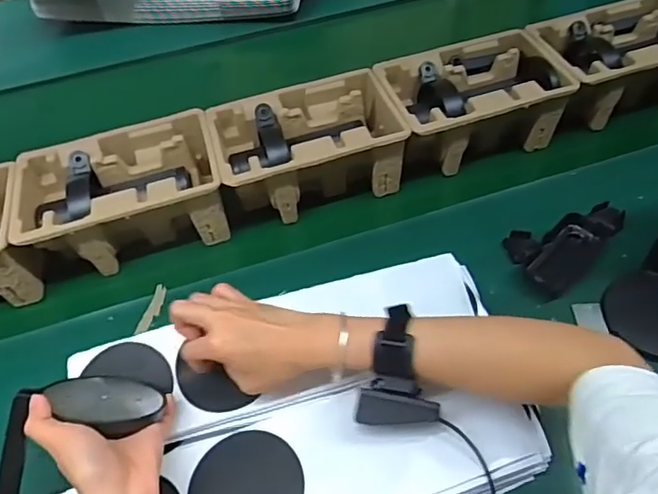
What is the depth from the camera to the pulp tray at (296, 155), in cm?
69.3
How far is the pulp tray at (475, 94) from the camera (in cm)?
72.9
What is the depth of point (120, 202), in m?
0.603
